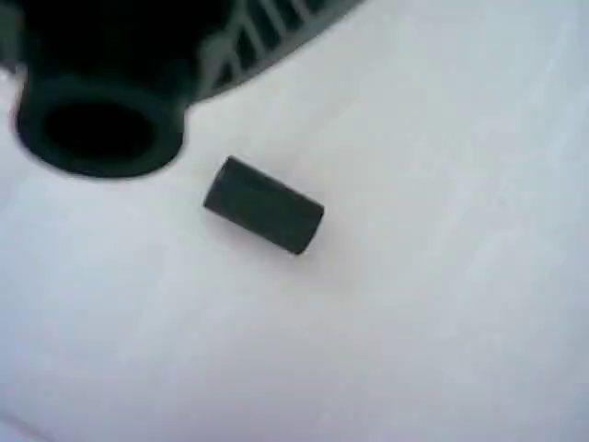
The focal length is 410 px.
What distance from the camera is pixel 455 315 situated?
0.963 ft

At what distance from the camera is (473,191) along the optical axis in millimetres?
301

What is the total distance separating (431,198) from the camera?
300 millimetres

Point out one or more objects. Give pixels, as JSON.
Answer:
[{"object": "loose sleeve", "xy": [264, 205]}]

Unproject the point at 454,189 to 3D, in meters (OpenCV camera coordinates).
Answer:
(0.108, -0.023, 0.301)

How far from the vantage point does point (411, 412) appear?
28.8 centimetres

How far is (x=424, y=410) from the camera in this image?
28.8 cm

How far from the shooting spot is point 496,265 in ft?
0.97

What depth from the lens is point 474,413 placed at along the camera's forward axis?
0.945ft

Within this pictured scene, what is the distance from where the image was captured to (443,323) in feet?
0.96
